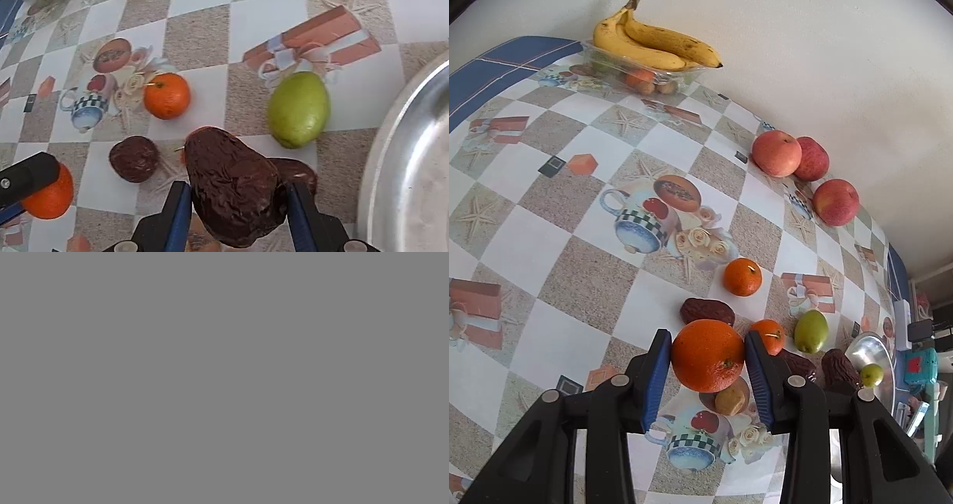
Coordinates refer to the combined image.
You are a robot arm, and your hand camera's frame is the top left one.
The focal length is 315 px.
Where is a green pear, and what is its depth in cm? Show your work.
Position in the image: (299, 109)
Endpoints: (285, 77), (310, 142)
Size in the image = sqrt((310 - 285)**2 + (142 - 77)**2) = 70 px
Physical size ~ 4.2 cm
Distance = focal length * physical size / size in the image = 315 * 4.2 / 70 = 18.9 cm
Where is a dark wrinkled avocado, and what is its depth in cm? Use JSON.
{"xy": [233, 185], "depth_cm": 10.8}
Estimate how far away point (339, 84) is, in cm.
20.5
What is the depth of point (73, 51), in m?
0.327
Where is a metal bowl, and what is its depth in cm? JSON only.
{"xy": [417, 127], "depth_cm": 16.3}
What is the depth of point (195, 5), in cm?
27.8
